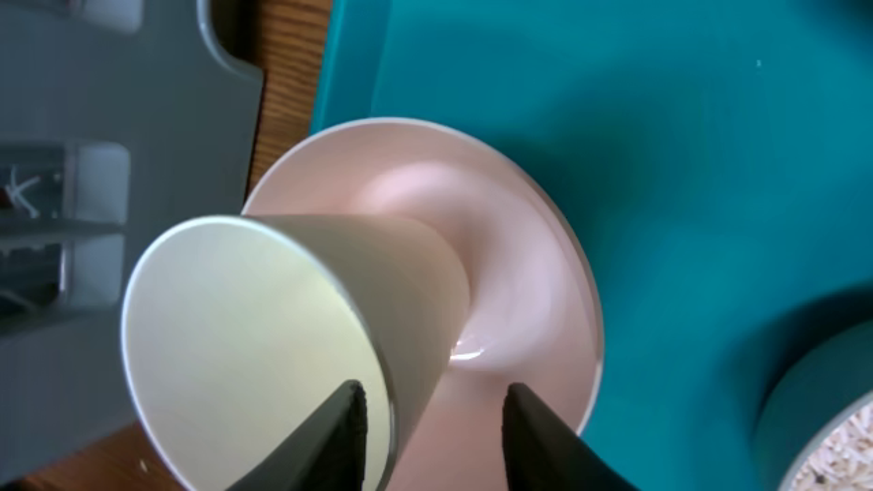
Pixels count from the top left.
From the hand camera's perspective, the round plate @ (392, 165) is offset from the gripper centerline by 3 centimeters up.
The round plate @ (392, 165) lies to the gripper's left.
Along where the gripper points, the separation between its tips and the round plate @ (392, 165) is 7 centimeters.
